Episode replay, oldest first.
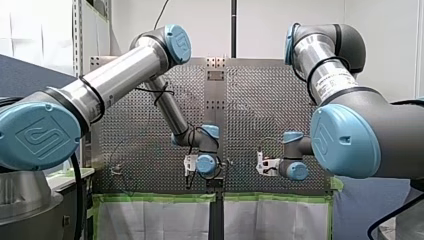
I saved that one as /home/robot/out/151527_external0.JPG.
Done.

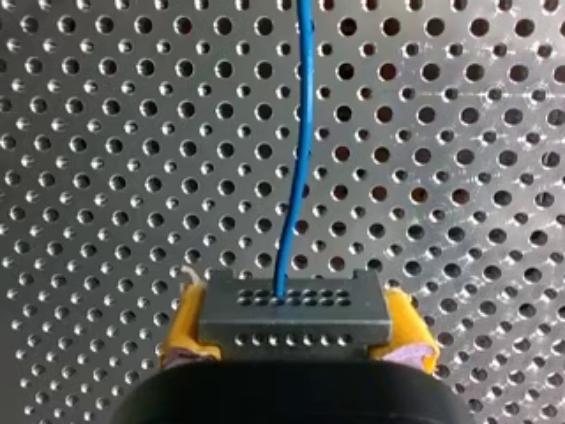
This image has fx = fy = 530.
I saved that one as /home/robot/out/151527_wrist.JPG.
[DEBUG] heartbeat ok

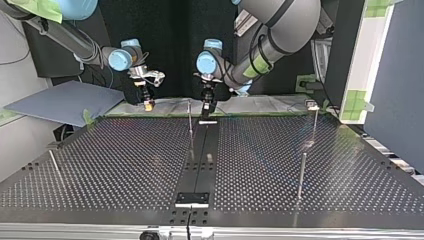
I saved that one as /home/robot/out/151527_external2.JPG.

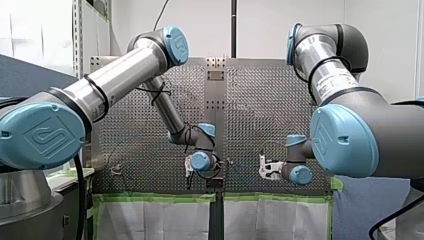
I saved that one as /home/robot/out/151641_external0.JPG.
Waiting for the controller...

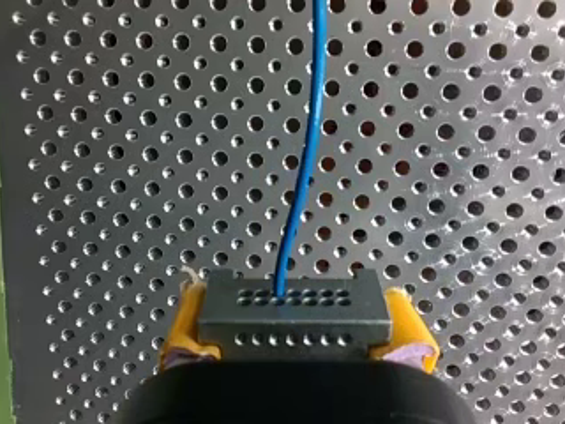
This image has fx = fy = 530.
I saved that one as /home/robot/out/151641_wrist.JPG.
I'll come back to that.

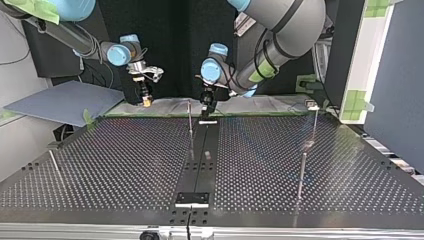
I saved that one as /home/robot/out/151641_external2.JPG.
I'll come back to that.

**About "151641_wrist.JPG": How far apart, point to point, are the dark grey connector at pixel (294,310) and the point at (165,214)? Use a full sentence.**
The dark grey connector at pixel (294,310) and the point at (165,214) sit about 8.4 inches from each other.

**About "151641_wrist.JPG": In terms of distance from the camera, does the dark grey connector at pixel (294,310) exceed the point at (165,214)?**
Nope.

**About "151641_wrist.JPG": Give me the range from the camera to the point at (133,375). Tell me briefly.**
The point at (133,375) sits 13.6 inches from the camera.

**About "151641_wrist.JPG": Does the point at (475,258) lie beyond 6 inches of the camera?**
Yep.

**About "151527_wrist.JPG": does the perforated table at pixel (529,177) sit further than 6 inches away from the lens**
Yep.

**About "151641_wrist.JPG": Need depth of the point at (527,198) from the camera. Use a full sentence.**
The estimated depth of the point at (527,198) from the camera is 11.1 inches.

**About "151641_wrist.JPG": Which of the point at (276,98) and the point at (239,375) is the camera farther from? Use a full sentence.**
Out of the point at (276,98) and the point at (239,375), the one further from the camera is the point at (276,98).

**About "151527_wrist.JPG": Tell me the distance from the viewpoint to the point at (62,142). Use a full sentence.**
Seen from the camera, the point at (62,142) lies at a depth of 11.3 inches.

